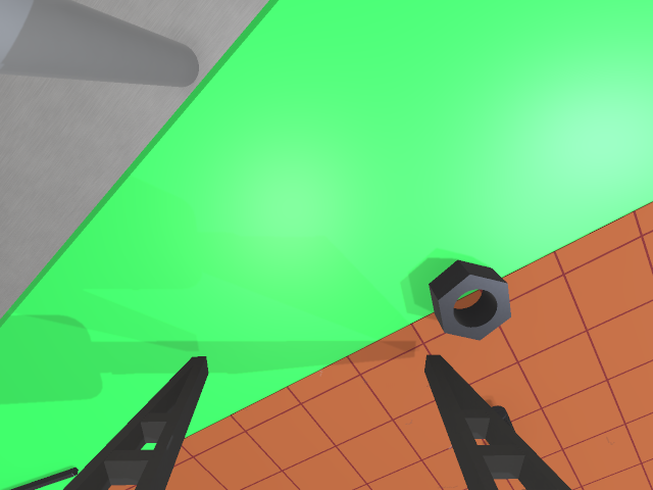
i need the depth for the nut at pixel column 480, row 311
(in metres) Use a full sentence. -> The scene depth at the nut at pixel column 480, row 311 is 0.112 m.
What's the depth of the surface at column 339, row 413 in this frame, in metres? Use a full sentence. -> Relative to the camera, the surface at column 339, row 413 sits at a depth of 0.132 m.
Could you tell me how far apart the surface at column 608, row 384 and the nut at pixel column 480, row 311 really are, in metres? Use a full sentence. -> Measured point to point, the surface at column 608, row 384 and the nut at pixel column 480, row 311 are 0.061 m apart.
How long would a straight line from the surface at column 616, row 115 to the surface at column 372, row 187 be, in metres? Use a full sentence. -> The Euclidean distance from the surface at column 616, row 115 to the surface at column 372, row 187 measures 0.065 m.
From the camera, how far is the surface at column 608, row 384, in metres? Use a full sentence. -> From the viewpoint of this photo, the surface at column 608, row 384 is 0.130 m away.
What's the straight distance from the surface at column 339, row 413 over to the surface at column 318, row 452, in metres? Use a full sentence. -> The distance from the surface at column 339, row 413 to the surface at column 318, row 452 is 0.020 m.
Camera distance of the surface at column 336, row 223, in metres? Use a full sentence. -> In this image, the depth of the surface at column 336, row 223 is roughly 0.107 m.
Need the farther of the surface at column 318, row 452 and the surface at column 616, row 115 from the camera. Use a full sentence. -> Of the surface at column 318, row 452 and the surface at column 616, row 115, the one with the larger depth is the surface at column 318, row 452.
